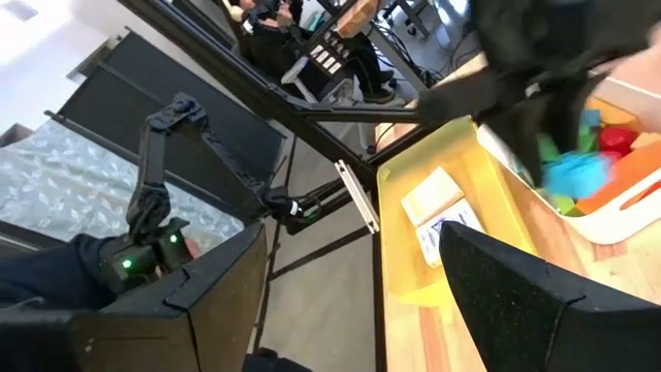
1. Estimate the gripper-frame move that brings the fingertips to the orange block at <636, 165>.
Right by 27.1 centimetres, down by 3.6 centimetres, forward by 19.5 centimetres.
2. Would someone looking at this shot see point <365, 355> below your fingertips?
Yes.
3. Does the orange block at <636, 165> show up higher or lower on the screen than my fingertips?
Higher.
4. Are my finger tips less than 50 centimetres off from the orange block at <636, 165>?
Yes.
